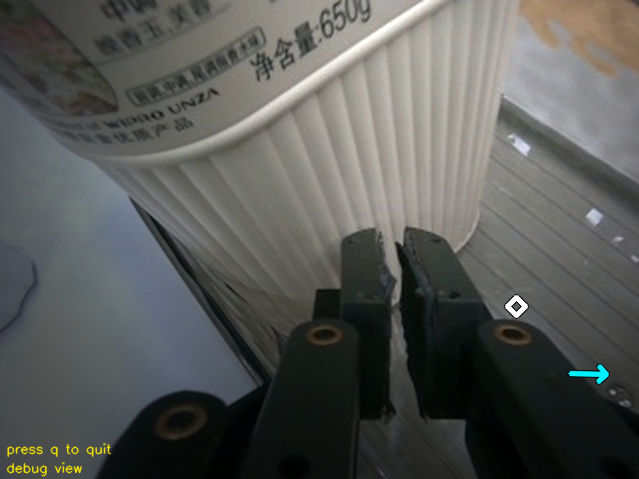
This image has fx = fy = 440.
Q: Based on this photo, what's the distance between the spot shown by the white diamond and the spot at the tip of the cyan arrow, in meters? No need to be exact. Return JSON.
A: {"estimate_m": 0.04}
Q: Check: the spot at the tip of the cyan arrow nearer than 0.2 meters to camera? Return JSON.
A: {"estimate": true}
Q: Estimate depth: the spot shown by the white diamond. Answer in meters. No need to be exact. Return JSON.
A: {"estimate_m": 0.15}
